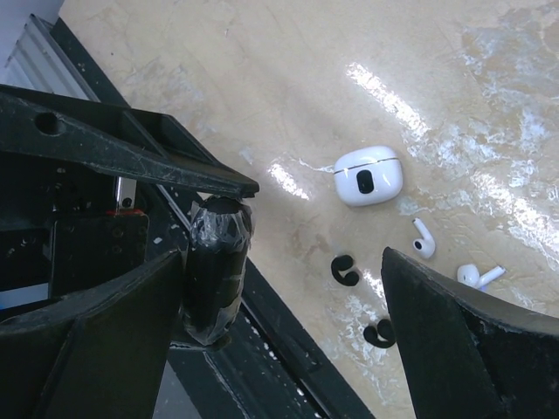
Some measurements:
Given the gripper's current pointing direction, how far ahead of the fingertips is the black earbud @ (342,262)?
The black earbud @ (342,262) is 73 mm ahead.
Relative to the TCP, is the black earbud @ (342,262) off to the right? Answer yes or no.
Yes.
